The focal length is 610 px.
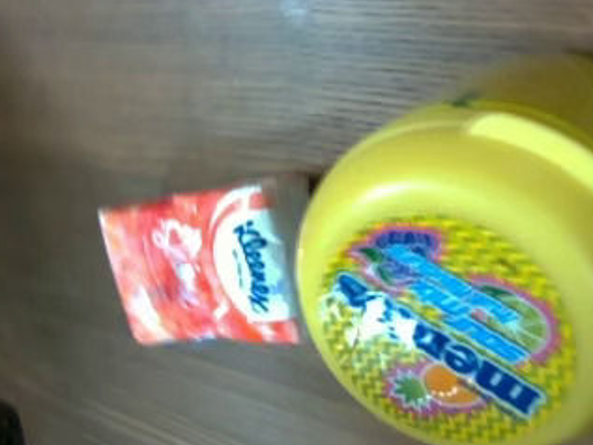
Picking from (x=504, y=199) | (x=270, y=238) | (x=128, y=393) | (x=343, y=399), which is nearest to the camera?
(x=504, y=199)

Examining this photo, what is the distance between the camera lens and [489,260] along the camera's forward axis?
0.080 m

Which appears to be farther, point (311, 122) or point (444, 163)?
point (311, 122)

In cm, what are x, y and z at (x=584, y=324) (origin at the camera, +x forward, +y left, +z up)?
(7.8, -3.7, -1.3)

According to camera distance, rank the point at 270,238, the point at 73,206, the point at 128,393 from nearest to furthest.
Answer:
the point at 270,238
the point at 73,206
the point at 128,393

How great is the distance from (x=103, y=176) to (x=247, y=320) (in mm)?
99

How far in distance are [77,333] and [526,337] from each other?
10.38 inches

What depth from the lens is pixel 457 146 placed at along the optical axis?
3.09 inches

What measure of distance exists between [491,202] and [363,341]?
31 mm

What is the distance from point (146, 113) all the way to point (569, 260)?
0.181 meters

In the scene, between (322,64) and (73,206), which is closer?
(322,64)

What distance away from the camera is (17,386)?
351 millimetres

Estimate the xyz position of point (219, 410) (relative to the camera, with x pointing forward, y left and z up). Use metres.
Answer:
(0.270, 0.033, -0.083)

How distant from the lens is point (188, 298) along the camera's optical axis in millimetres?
205

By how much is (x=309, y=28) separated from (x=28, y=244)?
0.613 ft

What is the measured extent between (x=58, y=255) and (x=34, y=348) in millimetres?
72

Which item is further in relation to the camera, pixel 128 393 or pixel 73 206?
pixel 128 393

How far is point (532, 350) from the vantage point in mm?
82

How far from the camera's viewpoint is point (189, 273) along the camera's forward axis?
0.656 feet

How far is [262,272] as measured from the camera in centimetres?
18.4

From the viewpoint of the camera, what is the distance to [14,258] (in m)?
0.305

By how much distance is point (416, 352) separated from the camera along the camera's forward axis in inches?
3.55

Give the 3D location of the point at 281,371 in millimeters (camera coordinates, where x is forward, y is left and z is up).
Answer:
(242, 6, -59)
